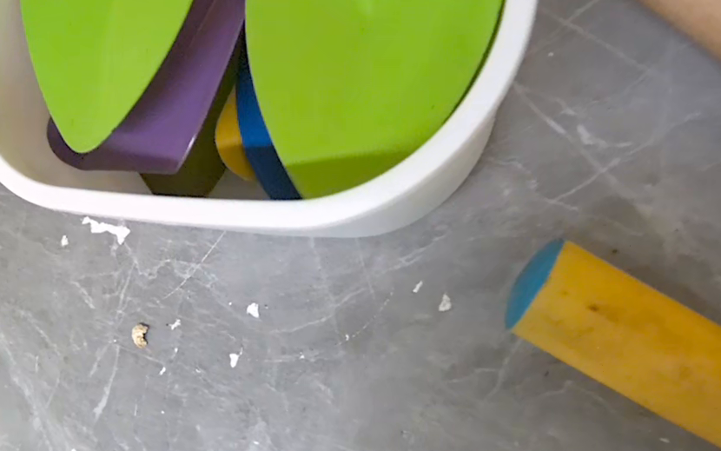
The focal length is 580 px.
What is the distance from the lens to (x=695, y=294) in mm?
178

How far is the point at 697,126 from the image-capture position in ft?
0.62

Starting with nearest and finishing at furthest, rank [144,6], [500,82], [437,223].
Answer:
1. [500,82]
2. [144,6]
3. [437,223]

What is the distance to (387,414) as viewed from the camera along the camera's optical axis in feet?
0.61

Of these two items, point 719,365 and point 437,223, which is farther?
point 437,223

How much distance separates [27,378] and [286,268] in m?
0.12

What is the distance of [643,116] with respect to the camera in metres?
0.19

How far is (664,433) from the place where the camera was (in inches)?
6.77

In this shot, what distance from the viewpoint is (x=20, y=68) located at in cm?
18.4

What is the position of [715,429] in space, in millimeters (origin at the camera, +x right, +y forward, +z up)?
(81, 150, -45)

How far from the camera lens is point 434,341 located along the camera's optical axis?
0.19 meters

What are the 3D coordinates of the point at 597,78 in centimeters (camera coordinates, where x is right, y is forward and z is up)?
(6.7, 19.7, 3.9)

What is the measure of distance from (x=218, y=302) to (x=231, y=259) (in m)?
0.01

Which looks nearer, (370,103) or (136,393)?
(370,103)

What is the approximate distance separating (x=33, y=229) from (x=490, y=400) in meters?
0.19

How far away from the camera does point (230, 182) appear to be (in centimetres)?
20.5

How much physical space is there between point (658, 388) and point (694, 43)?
96 mm

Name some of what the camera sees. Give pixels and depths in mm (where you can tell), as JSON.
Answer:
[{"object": "purple blade", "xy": [196, 75], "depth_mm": 177}, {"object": "white glossy rounded storage box", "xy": [212, 208]}]
